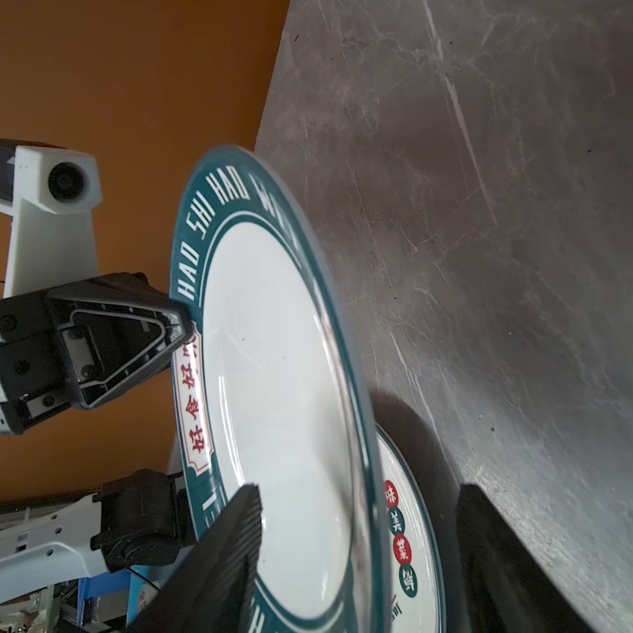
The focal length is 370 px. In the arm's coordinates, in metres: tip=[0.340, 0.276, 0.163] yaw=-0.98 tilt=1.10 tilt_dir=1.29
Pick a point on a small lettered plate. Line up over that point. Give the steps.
Small lettered plate: at (293, 440)
Going straight down, the gripper lands at: (589, 453)
Offset right in the picture ≈ -0.048 m
Offset up in the picture ≈ 0.011 m
Picture right, in the arm's axes = (cos(yaw), sin(yaw)) = (cos(-0.98), sin(-0.98)) = (0.557, -0.830)
Picture up, in the arm's axes = (-sin(yaw), cos(yaw)) = (0.830, 0.557)
Move = offset right * picture right + offset up * picture up = -0.048 * (0.557, -0.830) + 0.011 * (0.830, 0.557) = (-0.018, 0.046) m
Goal = tip + move = (0.340, 0.276) + (-0.018, 0.046) = (0.322, 0.322) m
Length of the move = sqrt((-0.018)^2 + 0.046^2) = 0.049 m
Already lined up (within 0.02 m)? 0.049 >= 0.02, so no
